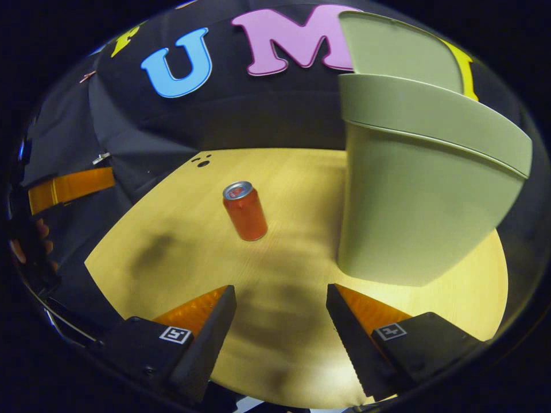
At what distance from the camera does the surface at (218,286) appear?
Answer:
28.0 cm
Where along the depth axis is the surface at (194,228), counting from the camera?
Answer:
41.0 cm
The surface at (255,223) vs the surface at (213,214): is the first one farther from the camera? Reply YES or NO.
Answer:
NO
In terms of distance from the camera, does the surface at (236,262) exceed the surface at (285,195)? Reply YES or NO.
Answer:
NO
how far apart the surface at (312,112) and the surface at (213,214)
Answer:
42.8 cm
